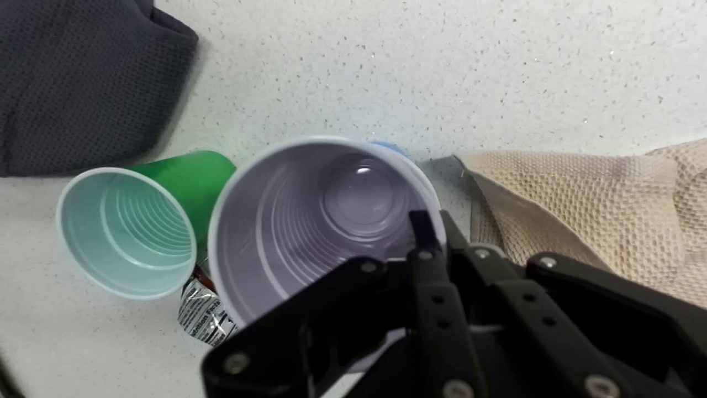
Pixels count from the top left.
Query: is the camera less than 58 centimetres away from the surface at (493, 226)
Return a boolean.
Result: True
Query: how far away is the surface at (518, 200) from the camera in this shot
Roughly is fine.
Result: I'd estimate 29 centimetres.
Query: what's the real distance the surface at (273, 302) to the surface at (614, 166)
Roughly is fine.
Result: Close to 25 centimetres.
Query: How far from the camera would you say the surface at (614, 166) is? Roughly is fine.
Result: I'd say 29 centimetres.
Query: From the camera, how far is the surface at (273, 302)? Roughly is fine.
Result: It's about 19 centimetres away.
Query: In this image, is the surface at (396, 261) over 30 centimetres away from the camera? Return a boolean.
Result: False
